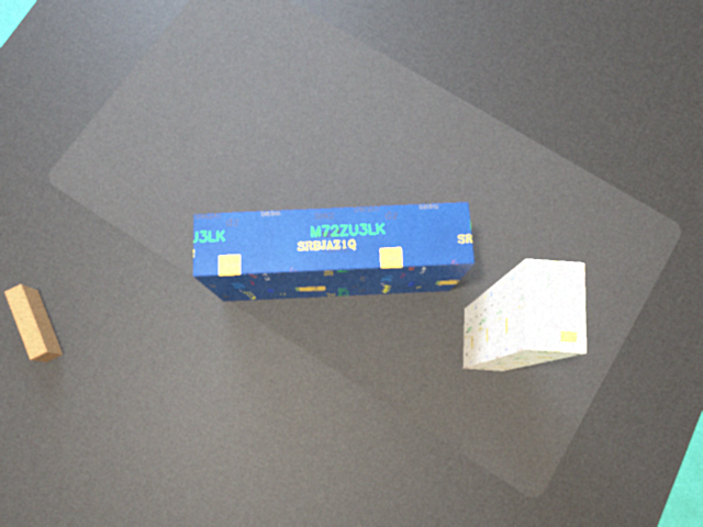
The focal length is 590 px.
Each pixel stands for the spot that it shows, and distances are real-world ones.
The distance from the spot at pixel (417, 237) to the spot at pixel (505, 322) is 9.6 cm.
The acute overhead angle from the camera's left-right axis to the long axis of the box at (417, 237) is 3°.
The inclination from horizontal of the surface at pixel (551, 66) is 0°.
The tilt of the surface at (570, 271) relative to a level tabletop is 0°.
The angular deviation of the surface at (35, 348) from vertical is 89°.
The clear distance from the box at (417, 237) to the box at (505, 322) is 2.2 cm.
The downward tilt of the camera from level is 77°.
